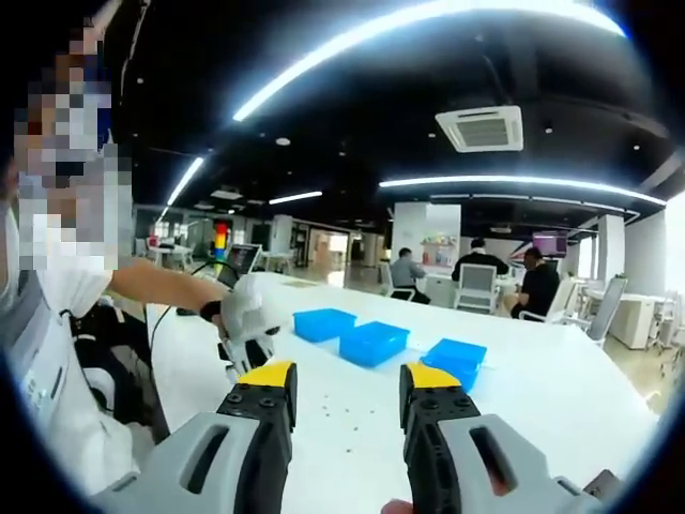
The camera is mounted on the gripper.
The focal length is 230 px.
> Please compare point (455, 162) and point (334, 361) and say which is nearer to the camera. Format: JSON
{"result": "point (334, 361)"}
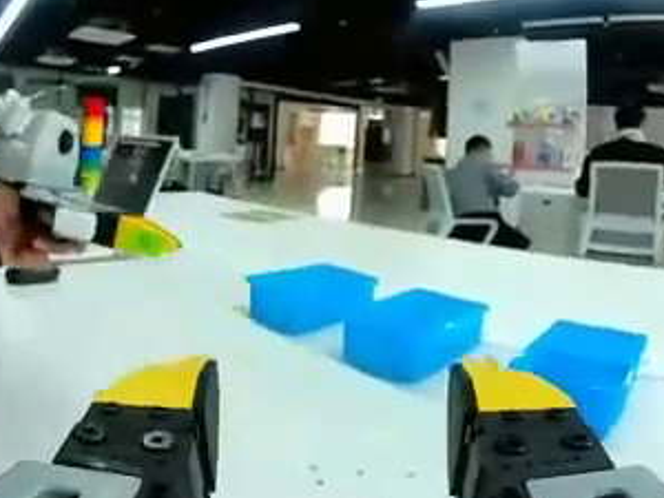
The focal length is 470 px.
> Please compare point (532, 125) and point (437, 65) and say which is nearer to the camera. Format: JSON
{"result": "point (532, 125)"}
